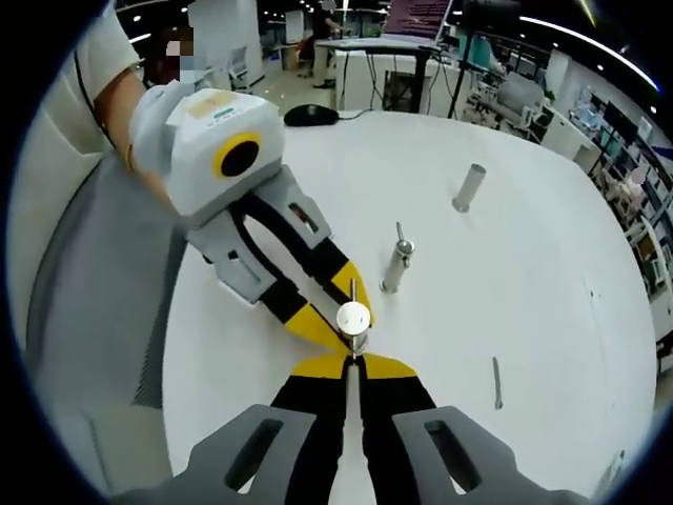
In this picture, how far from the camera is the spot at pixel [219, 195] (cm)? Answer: 10.2 cm
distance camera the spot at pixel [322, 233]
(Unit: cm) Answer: 14.6 cm
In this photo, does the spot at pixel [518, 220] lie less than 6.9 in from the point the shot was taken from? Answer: no
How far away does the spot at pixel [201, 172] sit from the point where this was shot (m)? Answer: 0.078 m
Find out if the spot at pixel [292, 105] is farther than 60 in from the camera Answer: yes
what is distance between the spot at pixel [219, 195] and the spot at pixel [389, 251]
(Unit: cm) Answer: 16.4 cm
